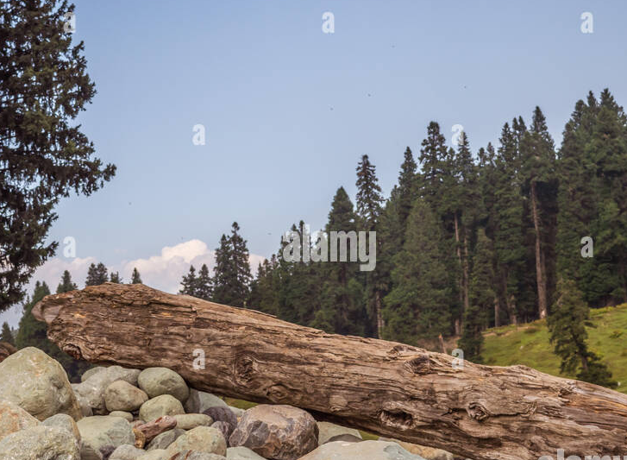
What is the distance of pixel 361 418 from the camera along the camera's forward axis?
10.8 metres

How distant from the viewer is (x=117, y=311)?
500 inches

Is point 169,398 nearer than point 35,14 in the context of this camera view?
Yes

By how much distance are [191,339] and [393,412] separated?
369 centimetres

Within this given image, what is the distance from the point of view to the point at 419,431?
10.4 meters

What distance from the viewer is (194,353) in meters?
12.1

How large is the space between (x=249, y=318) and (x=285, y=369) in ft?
4.07

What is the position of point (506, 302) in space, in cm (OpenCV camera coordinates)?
(2014, 758, 7502)

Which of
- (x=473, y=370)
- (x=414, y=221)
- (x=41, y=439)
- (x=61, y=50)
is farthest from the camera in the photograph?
(x=414, y=221)

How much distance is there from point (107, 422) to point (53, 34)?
22.3 m

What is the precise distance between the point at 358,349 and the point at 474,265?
55786 mm

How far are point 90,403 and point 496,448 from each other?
6.59 m

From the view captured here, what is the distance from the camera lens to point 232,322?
39.1 feet

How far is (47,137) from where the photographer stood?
92.3ft

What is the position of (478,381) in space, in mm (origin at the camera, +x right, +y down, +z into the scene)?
(2335, 2152, 10123)

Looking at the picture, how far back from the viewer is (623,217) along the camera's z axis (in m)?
73.9

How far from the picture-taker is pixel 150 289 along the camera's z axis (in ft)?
42.4

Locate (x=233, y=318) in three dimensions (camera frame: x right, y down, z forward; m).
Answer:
(-1.33, 1.48, 12.01)

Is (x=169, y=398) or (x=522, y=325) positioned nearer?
(x=169, y=398)

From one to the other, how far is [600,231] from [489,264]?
14571mm

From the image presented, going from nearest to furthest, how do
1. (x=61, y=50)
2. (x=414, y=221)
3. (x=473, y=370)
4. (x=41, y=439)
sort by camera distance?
(x=41, y=439), (x=473, y=370), (x=61, y=50), (x=414, y=221)

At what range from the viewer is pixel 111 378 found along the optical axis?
1245 centimetres

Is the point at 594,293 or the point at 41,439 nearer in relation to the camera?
the point at 41,439
